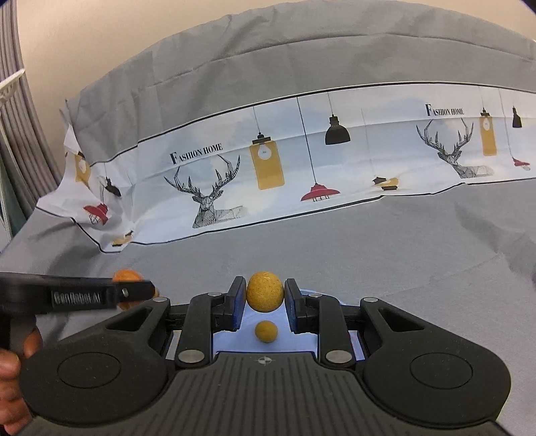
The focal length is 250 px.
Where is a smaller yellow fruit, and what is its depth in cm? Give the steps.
Pixel: (265, 331)
Edge pixels: (254, 331), (278, 331)
Size in the image = 278 − 254 = 24 px
Physical size ≈ 2.8 cm
Depth = focal length × physical size / size in the image = 250 × 2.8 / 24 = 29.2 cm
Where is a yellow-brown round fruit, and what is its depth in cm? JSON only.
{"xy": [265, 292], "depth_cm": 13.2}
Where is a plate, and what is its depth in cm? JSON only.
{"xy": [302, 340], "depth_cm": 26.8}
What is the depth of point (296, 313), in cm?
9.5
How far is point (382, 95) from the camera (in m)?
0.466
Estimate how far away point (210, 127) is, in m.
0.533
